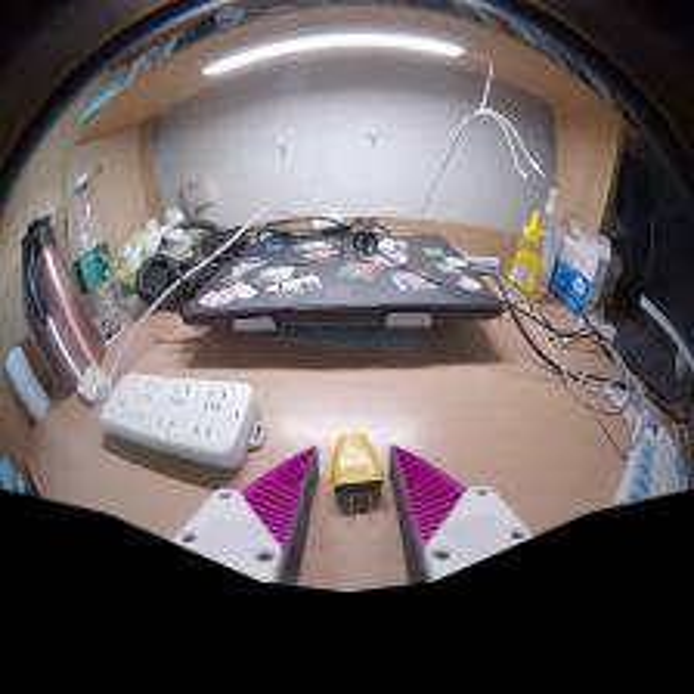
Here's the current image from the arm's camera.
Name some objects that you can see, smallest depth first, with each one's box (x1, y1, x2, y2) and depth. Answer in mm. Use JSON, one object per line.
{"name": "white power strip", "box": [102, 375, 263, 468], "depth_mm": 188}
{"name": "black laptop with stickers", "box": [183, 232, 502, 332], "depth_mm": 301}
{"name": "clear plastic bottle", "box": [542, 189, 564, 288], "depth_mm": 338}
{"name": "yellow bottle", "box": [508, 211, 545, 301], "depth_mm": 353}
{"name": "black headphones", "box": [136, 254, 217, 304], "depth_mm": 400}
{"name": "white wall hook", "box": [366, 121, 381, 149], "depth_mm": 481}

